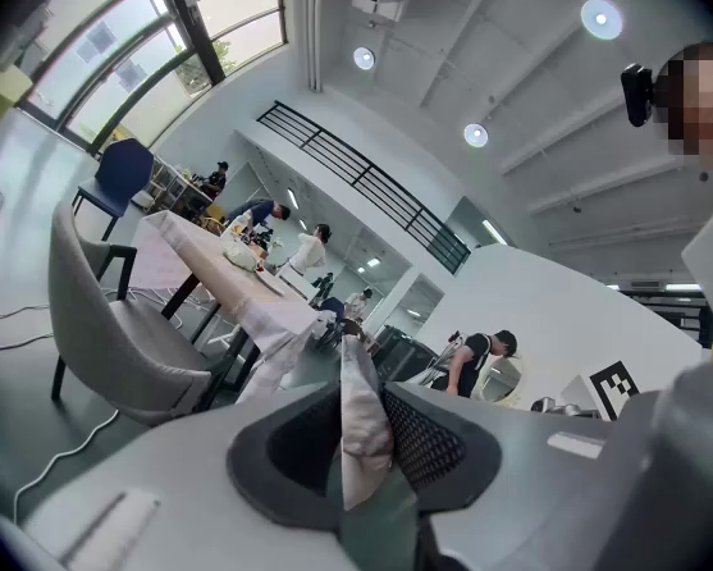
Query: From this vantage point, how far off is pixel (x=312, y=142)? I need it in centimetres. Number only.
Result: 386
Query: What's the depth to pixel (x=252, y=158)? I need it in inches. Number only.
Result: 171
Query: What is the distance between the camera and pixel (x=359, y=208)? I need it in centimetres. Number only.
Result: 383
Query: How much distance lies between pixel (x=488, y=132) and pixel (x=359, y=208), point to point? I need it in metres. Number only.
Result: 3.19
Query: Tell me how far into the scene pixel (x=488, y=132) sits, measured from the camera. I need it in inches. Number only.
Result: 112
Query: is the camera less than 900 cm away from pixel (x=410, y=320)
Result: Yes.
